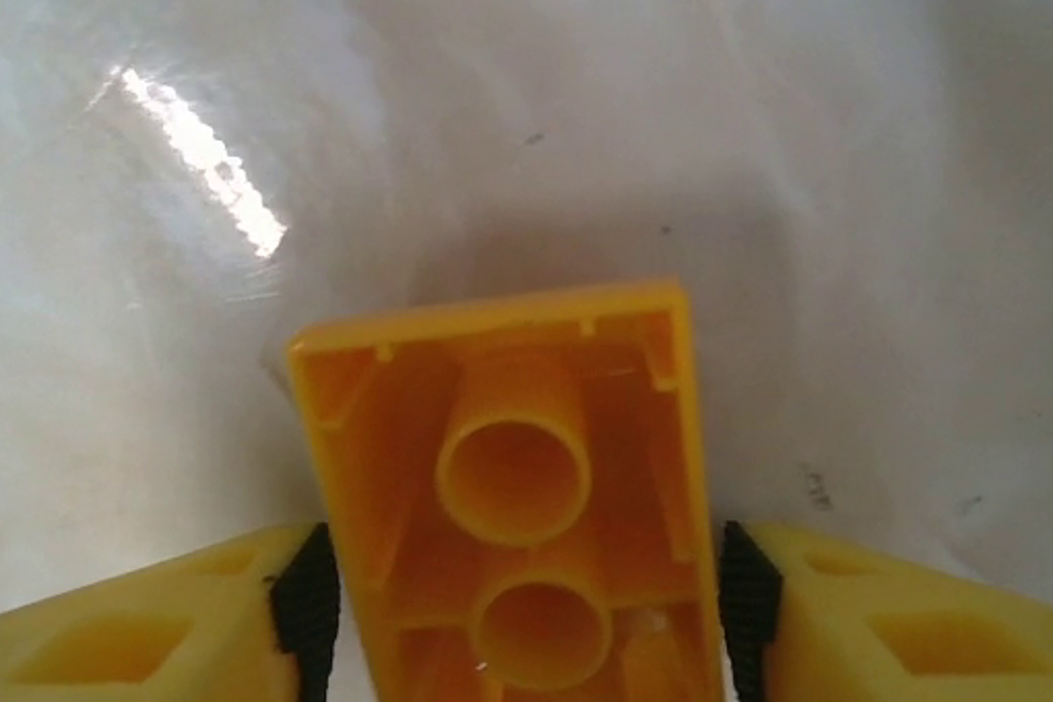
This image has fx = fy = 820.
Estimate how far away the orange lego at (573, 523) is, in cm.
7.1
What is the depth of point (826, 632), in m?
0.066
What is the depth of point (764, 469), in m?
0.091
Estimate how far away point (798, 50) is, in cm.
7.7
